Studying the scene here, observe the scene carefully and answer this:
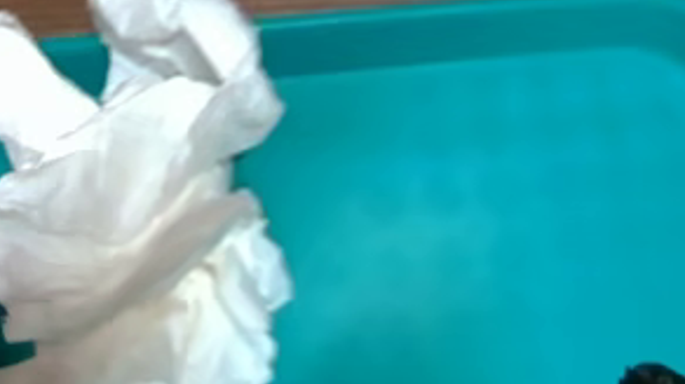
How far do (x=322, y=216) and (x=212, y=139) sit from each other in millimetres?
53

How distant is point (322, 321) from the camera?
21.7cm

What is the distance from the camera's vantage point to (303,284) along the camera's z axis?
0.218 metres

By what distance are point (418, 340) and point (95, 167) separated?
0.105 m

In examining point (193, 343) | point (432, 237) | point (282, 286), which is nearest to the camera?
point (193, 343)

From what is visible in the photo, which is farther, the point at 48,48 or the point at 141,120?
the point at 48,48

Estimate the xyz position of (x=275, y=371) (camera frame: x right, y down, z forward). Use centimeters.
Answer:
(-1.9, 4.9, 21.4)

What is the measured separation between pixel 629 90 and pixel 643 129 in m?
0.013

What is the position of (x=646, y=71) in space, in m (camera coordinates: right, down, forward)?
(0.092, -0.037, 0.239)

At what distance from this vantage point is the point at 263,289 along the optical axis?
0.196 m

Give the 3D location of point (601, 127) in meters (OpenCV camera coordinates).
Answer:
(0.077, -0.020, 0.236)

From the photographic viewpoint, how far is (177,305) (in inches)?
6.91

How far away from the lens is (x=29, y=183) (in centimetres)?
15.5

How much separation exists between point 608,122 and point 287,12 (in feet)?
0.336

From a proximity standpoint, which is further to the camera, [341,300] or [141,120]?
[341,300]

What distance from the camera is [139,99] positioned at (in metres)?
0.173

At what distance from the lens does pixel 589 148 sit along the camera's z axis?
9.22 inches

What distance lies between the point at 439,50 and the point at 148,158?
0.100m

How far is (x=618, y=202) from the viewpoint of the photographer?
0.764 feet

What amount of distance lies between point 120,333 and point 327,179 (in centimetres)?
7.8

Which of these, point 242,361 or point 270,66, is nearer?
point 242,361

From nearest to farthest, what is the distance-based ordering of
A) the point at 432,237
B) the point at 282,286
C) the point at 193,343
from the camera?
1. the point at 193,343
2. the point at 282,286
3. the point at 432,237

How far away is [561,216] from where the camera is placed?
230 mm
